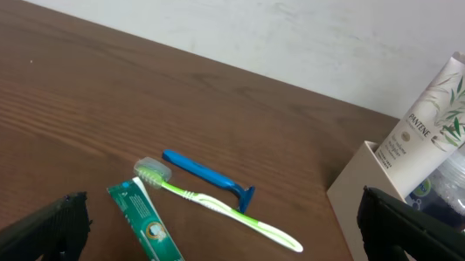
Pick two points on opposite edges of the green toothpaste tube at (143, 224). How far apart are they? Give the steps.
Actual span ≈ 2.4 cm
Opposite edges: (133, 230), (159, 216)
Apparent span = √((159 - 133)² + (230 - 216)²) = 30 px
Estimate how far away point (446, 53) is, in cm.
56.9
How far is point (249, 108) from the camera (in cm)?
49.4
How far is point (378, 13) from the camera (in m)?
0.541
